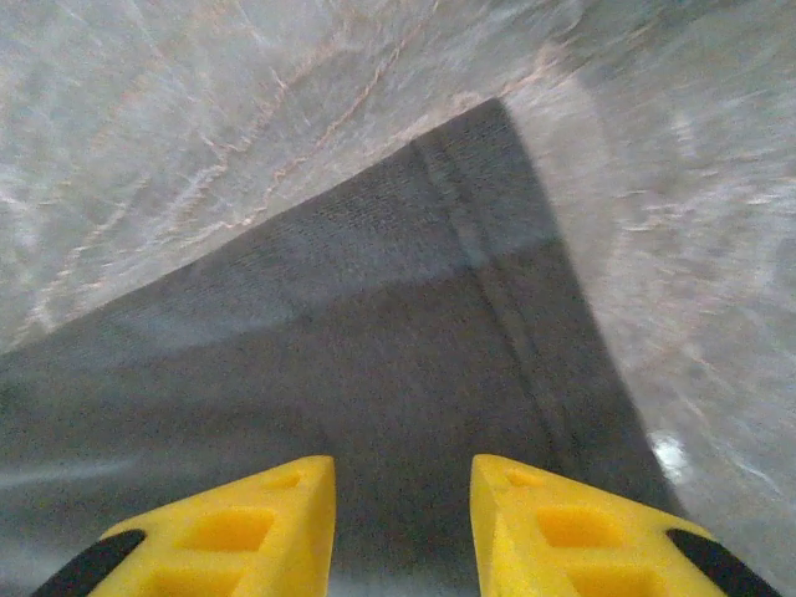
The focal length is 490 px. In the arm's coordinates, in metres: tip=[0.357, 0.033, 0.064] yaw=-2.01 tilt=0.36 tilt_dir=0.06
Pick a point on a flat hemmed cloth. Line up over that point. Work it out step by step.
Flat hemmed cloth: pixel (374, 323)
Going straight down, the gripper lands at: (433, 396)
Error right in the image ≈ -0.016 m
Error up in the image ≈ 0.021 m
Image right, in the arm's axes = (cos(yaw), sin(yaw)) = (cos(-2.01), sin(-2.01)) = (-0.425, -0.905)
Image up, in the arm's axes = (-sin(yaw), cos(yaw)) = (0.905, -0.425)
Move = error right × image right + error up × image up = -0.016 × (-0.425, -0.905) + 0.021 × (0.905, -0.425) = (0.026, 0.006) m
New position = tip + move = (0.357, 0.033) + (0.026, 0.006) = (0.383, 0.039) m
Length of the move = √(0.026² + 0.006²) = 0.027 m
Lined up to begin with (within 0.02 m)? 0.027 ≥ 0.02, so no
